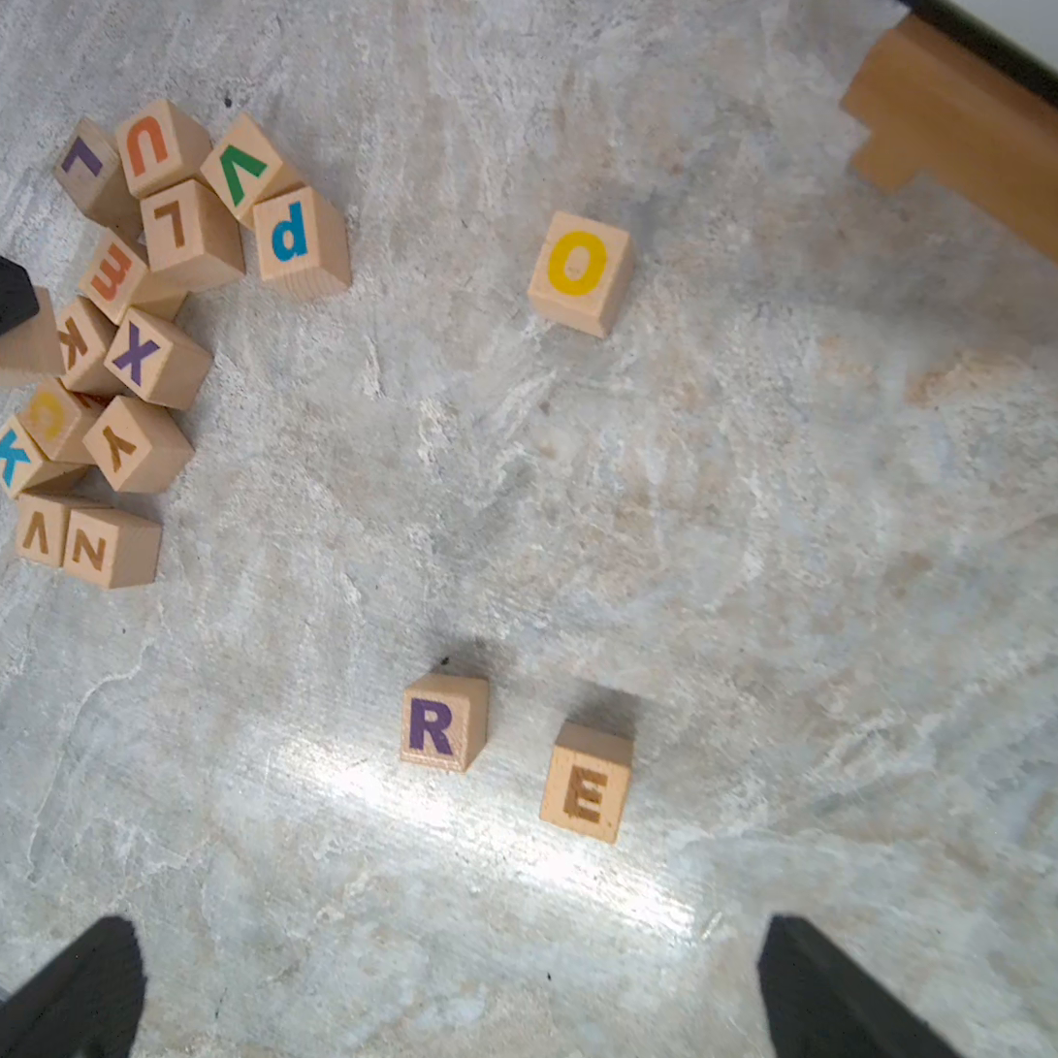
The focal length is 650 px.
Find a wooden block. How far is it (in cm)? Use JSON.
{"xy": [584, 267], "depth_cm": 23.4}
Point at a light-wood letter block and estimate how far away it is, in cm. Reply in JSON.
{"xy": [138, 444], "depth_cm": 29.9}
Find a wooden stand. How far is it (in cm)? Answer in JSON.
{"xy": [965, 145], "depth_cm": 17.6}
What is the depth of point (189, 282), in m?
0.306
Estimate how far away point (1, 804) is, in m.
0.386
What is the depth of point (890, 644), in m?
0.240
